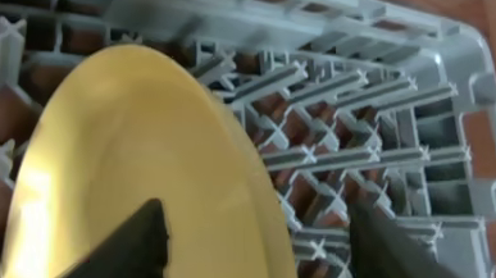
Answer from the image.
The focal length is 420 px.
In which lateral direction, left or right, does the yellow plate located at 139,140 sit relative to the gripper? Tell me briefly.
Answer: Left, no doubt.
